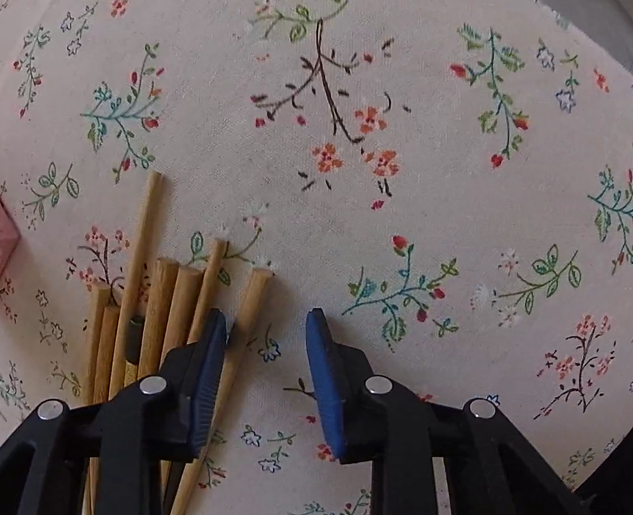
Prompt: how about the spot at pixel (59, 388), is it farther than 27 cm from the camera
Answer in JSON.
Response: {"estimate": false}

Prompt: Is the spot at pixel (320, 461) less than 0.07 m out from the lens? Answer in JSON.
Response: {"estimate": false}

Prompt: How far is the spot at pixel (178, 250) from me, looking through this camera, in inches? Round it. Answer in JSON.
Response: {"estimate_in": 5}

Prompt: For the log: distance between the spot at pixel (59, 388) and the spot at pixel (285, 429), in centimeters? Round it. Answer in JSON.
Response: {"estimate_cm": 13}

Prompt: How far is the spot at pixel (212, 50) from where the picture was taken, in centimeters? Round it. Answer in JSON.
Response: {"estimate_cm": 11}

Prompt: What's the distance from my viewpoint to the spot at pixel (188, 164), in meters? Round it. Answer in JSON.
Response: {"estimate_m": 0.12}

